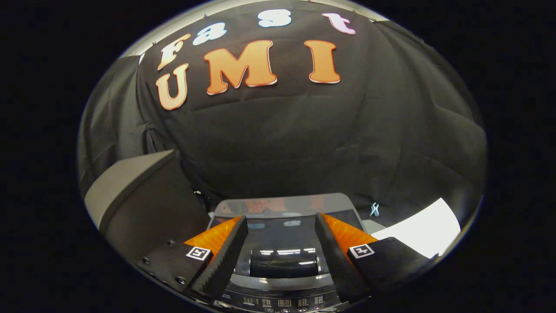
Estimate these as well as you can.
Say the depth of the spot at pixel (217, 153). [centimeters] About 78.5cm from the camera.
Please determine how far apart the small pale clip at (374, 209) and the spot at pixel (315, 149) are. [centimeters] It's about 90.7cm.
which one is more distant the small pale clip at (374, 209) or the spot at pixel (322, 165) The small pale clip at (374, 209) sits farther back.
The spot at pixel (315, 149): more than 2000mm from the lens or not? no
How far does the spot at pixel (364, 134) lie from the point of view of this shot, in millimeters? That's 712mm.
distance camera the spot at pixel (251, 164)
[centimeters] 81.0cm or so.
